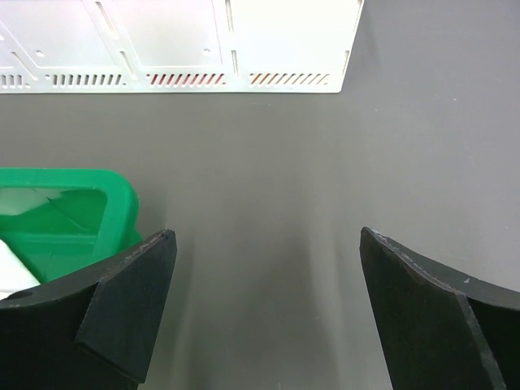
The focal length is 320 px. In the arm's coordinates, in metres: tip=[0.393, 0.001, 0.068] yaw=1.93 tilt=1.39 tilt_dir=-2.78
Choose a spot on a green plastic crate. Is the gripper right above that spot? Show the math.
Green plastic crate: at (67, 219)
Going straight down, the gripper lands at: (267, 269)
Gap right in the picture: about -0.119 m
Gap up in the picture: about 0.022 m
Picture right, in the arm's axes = (cos(yaw), sin(yaw)) = (cos(1.93), sin(1.93)) = (-0.352, 0.936)
Picture up, in the arm's axes = (-sin(yaw), cos(yaw)) = (-0.936, -0.352)
Move = gap right * picture right + gap up * picture up = -0.119 * (-0.352, 0.936) + 0.022 * (-0.936, -0.352) = (0.021, -0.119) m
Goal = tip + move = (0.393, 0.001) + (0.021, -0.119) = (0.414, -0.118) m
Length of the move = sqrt(0.021^2 + (-0.119)^2) = 0.121 m
Lined up (within 0.02 m)? 0.121 >= 0.02, so no
